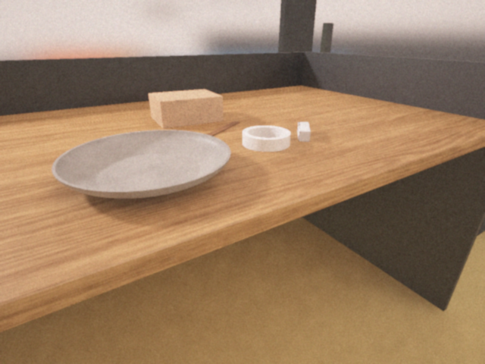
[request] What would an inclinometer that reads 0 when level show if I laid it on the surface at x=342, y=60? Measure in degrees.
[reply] 90
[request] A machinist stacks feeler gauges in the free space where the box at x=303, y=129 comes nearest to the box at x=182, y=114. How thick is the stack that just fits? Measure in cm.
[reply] 20
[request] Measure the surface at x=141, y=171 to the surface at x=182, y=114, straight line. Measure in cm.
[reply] 28
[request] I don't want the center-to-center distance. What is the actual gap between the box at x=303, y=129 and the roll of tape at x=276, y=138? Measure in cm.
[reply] 2
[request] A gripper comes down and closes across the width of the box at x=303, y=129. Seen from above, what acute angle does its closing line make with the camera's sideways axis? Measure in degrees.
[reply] 8
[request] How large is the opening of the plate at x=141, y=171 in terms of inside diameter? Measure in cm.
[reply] 25
